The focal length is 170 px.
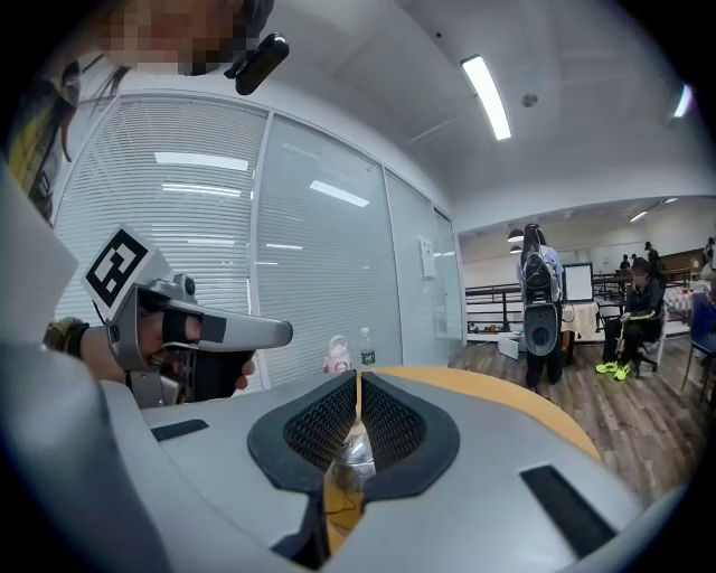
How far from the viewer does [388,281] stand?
53.59 inches

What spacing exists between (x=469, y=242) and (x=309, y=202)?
5726 millimetres

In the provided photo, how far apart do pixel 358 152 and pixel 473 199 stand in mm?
2553

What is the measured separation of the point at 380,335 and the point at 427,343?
835 millimetres

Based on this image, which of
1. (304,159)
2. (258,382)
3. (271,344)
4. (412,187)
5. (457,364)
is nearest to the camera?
(271,344)

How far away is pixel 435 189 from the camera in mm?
2383

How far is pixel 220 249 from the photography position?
24.89 inches

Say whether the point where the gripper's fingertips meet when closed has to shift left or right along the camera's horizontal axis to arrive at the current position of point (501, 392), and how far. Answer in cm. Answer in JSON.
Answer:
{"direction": "right", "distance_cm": 50.6}

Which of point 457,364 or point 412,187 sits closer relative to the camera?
point 412,187

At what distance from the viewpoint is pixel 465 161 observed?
99.08 inches

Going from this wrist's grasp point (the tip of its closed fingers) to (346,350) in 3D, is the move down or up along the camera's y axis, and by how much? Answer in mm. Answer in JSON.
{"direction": "down", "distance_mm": 235}

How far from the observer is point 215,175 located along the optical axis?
0.596 metres

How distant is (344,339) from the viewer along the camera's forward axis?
2.466 ft

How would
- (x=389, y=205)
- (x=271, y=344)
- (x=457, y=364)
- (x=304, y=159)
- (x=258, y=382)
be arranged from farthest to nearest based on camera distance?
1. (x=457, y=364)
2. (x=389, y=205)
3. (x=304, y=159)
4. (x=258, y=382)
5. (x=271, y=344)

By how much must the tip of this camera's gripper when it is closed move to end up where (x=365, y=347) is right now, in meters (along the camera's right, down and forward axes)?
(0.039, 0.223, 0.646)

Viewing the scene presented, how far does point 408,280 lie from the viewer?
5.159ft

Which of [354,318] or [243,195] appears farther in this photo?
[354,318]

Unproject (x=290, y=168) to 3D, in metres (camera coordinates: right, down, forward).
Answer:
(-0.409, -0.718, 0.857)

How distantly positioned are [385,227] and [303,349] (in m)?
1.137

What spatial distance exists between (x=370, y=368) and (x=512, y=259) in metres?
6.017

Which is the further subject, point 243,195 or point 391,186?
point 391,186

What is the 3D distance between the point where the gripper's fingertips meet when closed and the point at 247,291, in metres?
0.780

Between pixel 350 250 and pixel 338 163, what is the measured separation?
69.3cm

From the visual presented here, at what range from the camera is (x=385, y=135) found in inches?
63.81

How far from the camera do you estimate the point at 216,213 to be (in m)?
0.615

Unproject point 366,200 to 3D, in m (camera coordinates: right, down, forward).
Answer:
(0.065, -0.697, 1.273)

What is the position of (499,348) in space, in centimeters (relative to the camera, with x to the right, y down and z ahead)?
(228.1, 98.9, 217.8)
